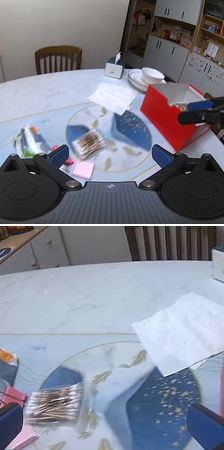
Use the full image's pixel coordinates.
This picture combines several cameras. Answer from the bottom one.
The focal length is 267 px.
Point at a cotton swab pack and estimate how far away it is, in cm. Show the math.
Pixel: (55, 402)
Opposite edges: (53, 387), (55, 426)
Size in the image = sqrt((55 - 53)^2 + (426 - 387)^2) = 39 px
Real size: about 5.5 cm
Depth = focal length * real size / size in the image = 267 * 5.5 / 39 = 37.7 cm
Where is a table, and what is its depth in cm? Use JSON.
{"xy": [55, 300], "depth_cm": 62.7}
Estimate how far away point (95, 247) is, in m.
1.370
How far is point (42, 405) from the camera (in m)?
0.360
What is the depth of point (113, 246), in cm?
134.1
